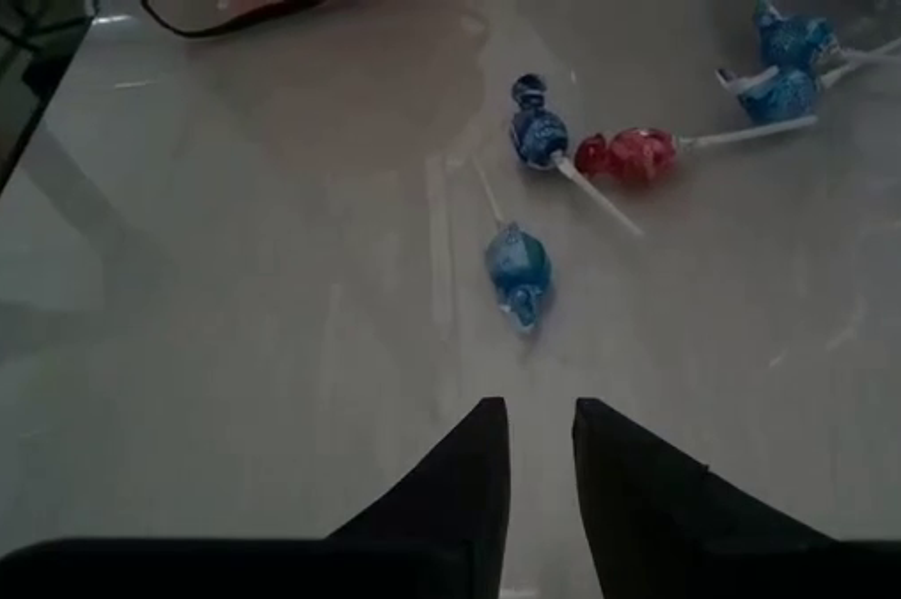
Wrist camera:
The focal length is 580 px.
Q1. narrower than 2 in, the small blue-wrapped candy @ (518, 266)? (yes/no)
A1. yes

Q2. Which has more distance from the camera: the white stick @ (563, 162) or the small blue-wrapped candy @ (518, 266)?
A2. white stick

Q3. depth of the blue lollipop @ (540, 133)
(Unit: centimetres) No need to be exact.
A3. 21

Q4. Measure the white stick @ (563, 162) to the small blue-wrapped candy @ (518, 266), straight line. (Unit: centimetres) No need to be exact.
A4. 5

